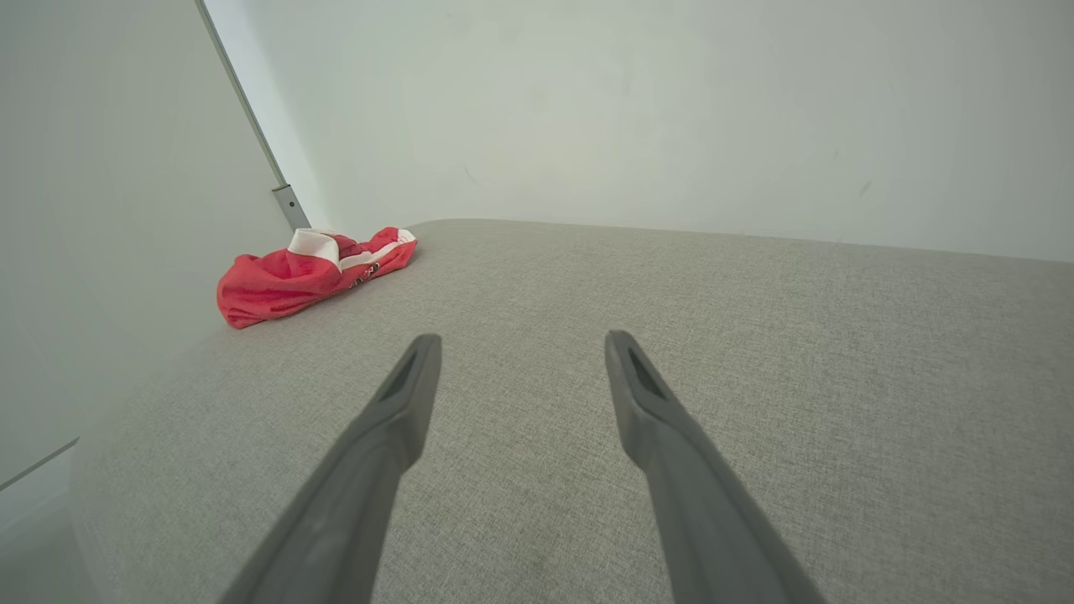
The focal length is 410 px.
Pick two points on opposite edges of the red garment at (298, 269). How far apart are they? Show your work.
Physical size ≈ 20.4 cm
Opposite edges: (218, 304), (396, 228)
Size in pixels = √((396 − 218)² + (304 − 228)²) = 194 px
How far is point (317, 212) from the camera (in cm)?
106.4
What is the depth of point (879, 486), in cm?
15.2
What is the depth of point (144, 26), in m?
0.714
